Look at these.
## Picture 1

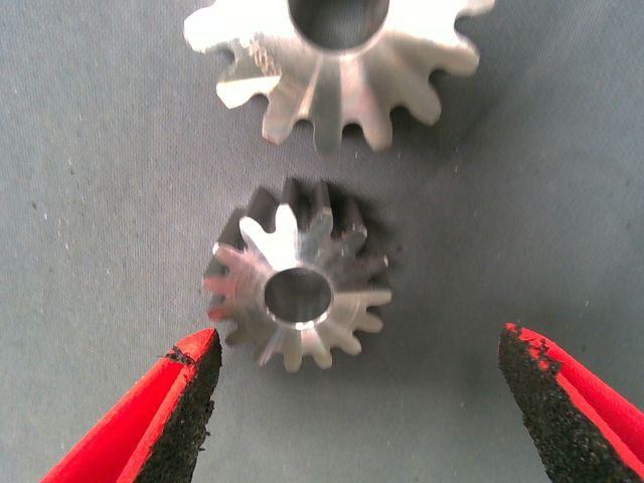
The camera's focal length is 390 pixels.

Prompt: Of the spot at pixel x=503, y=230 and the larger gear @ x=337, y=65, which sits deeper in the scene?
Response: spot at pixel x=503, y=230

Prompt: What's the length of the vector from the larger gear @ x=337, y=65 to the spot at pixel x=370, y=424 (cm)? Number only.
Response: 11.3

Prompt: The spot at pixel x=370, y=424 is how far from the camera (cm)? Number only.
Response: 12.8

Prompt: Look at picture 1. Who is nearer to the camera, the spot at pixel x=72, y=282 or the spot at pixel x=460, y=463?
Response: spot at pixel x=72, y=282

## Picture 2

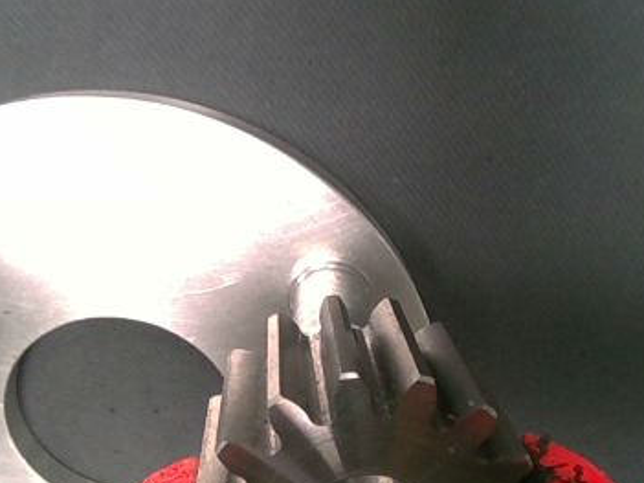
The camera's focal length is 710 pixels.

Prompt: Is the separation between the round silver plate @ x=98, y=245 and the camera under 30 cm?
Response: Yes.

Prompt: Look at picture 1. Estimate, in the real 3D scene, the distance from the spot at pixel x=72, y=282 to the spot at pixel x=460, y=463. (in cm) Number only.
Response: 13.9

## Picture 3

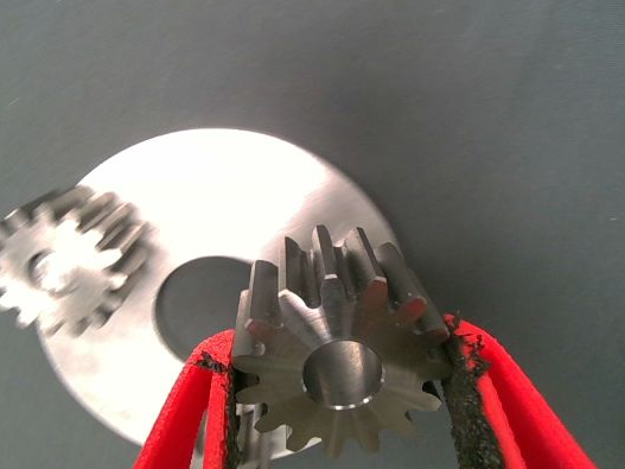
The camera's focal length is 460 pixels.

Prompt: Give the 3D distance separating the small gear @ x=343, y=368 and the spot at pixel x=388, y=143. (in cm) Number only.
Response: 8.9

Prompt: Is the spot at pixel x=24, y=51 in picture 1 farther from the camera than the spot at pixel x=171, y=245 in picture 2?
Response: No.

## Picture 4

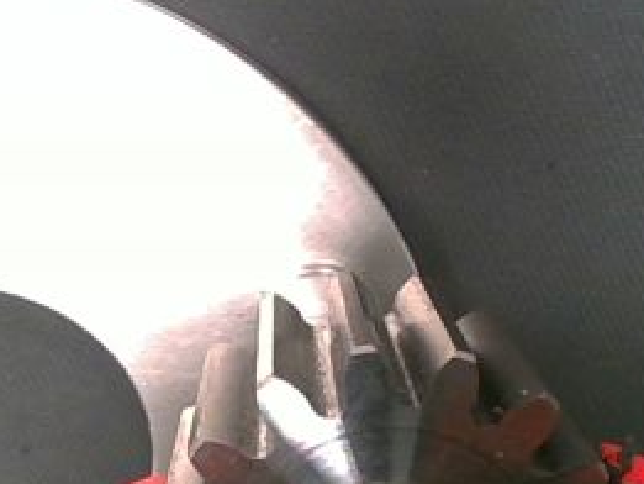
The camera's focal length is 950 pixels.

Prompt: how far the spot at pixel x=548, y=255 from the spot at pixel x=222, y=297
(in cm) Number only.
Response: 4.8

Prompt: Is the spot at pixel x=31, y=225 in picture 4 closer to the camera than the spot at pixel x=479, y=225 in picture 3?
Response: Yes.

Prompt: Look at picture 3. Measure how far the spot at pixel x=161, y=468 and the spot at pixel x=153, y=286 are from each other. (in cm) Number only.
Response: 10.2

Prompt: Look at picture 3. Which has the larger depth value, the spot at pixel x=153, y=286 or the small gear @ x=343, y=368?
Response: spot at pixel x=153, y=286

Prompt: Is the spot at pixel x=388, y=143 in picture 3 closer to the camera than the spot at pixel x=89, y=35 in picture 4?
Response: No.

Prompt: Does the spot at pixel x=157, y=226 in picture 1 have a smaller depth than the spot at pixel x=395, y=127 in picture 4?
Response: Yes.

